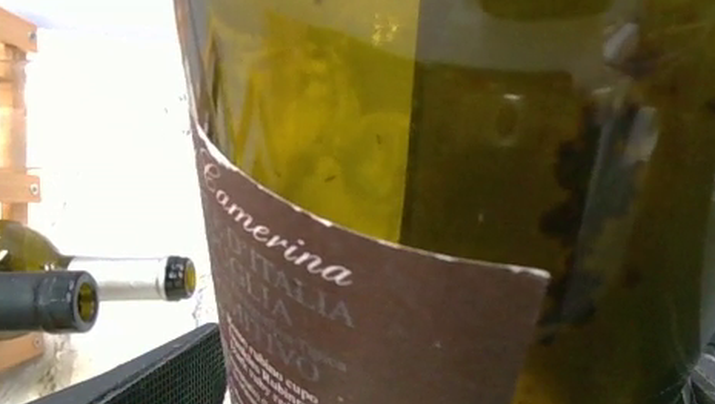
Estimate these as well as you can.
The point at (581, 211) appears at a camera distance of 6.0 centimetres.
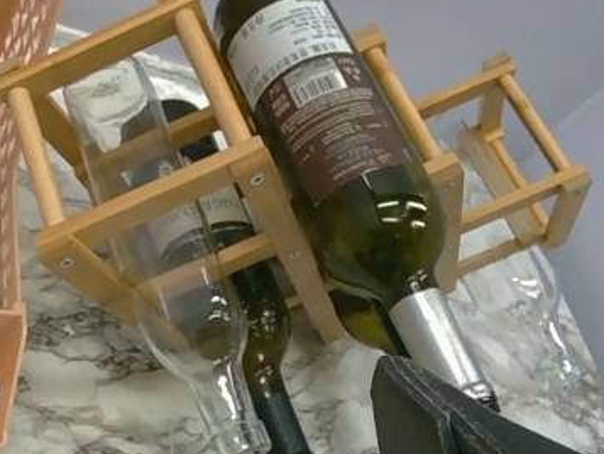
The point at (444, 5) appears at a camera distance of 82.1 centimetres.
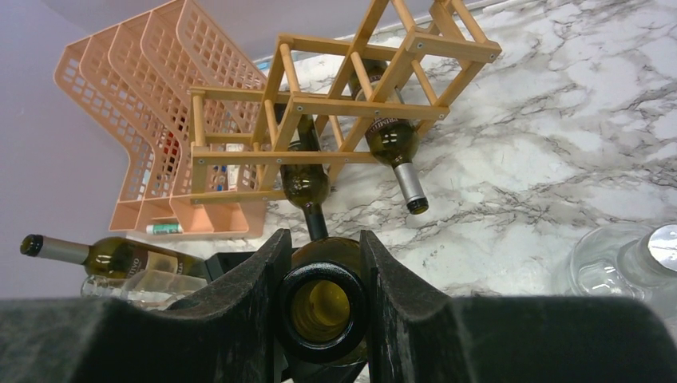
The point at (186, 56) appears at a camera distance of 62.1 centimetres.
